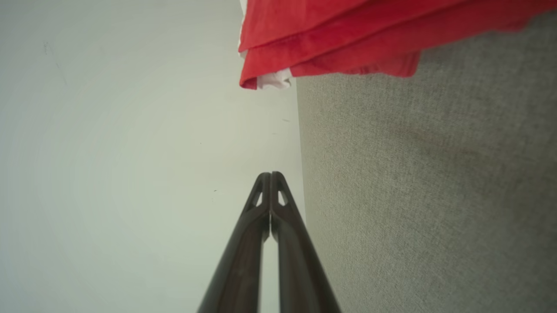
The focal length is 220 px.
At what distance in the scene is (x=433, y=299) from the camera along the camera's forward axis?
0.132 m

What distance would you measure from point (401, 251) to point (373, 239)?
0.113 feet

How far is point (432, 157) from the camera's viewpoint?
0.114 meters

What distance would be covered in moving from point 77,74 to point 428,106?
0.623m

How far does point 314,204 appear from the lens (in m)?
0.363

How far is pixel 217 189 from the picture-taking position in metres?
0.613

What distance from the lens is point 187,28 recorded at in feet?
1.415

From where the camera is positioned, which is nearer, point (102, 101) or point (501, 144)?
point (501, 144)

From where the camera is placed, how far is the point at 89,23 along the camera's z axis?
0.399 meters

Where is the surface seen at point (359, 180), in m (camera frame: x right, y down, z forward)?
(0.073, 0.022, 0.193)

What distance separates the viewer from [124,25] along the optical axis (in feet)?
1.349

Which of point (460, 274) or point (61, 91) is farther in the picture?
point (61, 91)

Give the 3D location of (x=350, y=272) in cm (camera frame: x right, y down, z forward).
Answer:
(8.6, 13.9, 25.5)

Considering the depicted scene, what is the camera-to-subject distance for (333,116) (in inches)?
8.79

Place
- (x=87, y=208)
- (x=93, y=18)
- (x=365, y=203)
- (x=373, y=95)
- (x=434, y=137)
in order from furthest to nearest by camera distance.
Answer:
(x=87, y=208) > (x=93, y=18) > (x=365, y=203) > (x=373, y=95) > (x=434, y=137)

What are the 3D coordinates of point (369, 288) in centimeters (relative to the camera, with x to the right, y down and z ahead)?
(9.2, 13.3, 21.2)

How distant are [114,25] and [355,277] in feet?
1.977

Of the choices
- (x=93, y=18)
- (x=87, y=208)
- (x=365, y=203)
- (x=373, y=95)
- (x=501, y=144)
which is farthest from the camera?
(x=87, y=208)

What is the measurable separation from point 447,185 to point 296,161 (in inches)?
20.51

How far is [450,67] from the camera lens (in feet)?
0.309

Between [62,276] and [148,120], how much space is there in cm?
57.4

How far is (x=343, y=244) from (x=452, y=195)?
6.94 inches

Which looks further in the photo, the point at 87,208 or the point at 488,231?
the point at 87,208
